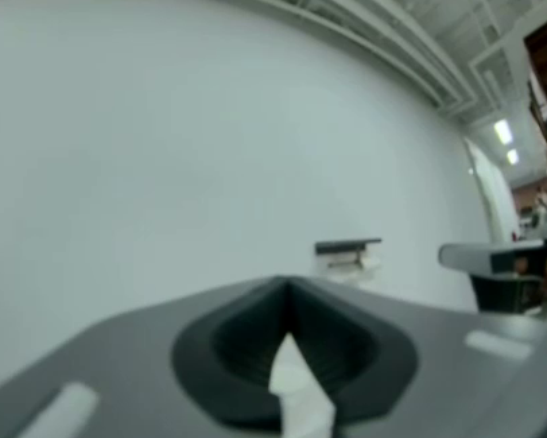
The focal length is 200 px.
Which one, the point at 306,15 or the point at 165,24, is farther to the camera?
the point at 306,15

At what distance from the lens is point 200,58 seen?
70.5 centimetres

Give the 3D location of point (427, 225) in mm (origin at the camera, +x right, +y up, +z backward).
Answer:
(997, -83, -1136)

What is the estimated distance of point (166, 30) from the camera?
0.65 m

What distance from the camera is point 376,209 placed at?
0.95 meters

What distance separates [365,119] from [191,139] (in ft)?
3.35

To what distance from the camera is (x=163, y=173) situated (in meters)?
0.60

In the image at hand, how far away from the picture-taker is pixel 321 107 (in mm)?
937

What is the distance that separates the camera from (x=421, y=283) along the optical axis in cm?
100.2

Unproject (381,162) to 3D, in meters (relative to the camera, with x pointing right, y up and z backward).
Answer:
(0.632, 0.312, -1.051)

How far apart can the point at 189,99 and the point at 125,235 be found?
1.751 feet

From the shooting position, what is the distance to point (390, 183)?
3.413 feet

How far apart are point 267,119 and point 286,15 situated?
1.07 meters

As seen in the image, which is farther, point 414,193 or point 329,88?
point 414,193

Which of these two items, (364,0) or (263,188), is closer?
(263,188)

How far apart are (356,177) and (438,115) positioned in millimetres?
2033

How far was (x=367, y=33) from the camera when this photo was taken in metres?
1.07

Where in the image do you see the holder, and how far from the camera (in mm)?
(348,247), 761 mm
